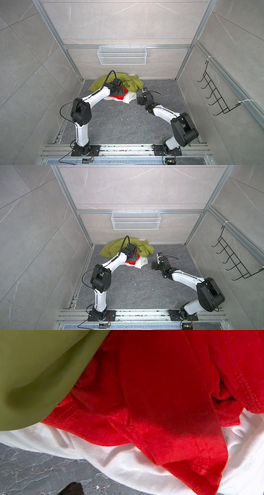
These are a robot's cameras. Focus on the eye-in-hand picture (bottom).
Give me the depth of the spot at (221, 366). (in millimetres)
134 millimetres.

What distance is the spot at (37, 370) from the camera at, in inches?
5.1 inches.

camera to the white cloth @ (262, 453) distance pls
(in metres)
0.158 metres.

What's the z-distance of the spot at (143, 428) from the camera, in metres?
0.147 metres.

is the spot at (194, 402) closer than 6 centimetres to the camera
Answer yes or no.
No.

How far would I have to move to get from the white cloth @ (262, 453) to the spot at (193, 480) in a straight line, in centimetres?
6.2 centimetres.

